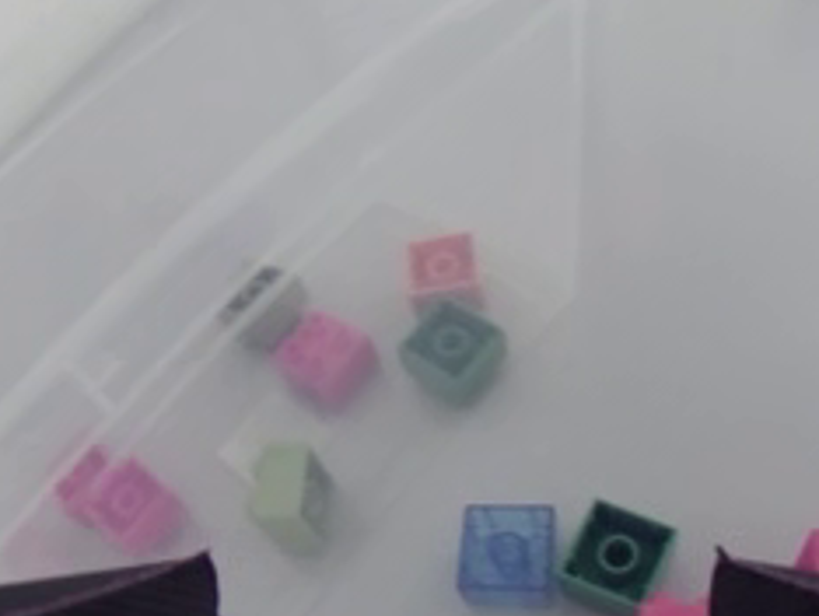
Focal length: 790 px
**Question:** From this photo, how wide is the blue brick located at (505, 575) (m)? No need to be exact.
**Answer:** 0.03

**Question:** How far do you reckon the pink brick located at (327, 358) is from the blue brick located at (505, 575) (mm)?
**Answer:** 97

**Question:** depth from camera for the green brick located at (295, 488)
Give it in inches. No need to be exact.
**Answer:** 9

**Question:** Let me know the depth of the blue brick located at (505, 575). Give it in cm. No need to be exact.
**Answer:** 26

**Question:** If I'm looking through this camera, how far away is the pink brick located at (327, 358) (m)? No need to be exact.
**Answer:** 0.22

